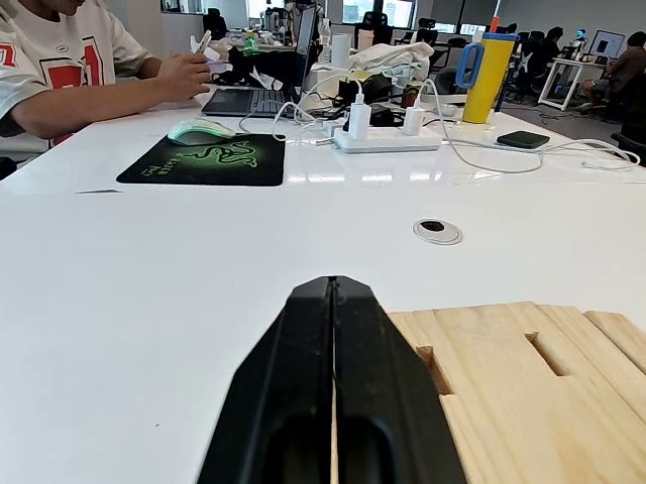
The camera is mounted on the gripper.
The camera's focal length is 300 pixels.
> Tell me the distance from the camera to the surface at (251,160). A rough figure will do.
about 55 cm
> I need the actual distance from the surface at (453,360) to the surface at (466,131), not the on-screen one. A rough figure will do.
about 76 cm
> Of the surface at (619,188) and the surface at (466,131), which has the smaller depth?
the surface at (619,188)
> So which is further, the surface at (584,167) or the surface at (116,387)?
the surface at (584,167)
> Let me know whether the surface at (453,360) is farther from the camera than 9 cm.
yes
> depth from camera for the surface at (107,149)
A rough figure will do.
about 55 cm
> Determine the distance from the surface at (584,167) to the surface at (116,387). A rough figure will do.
about 82 cm
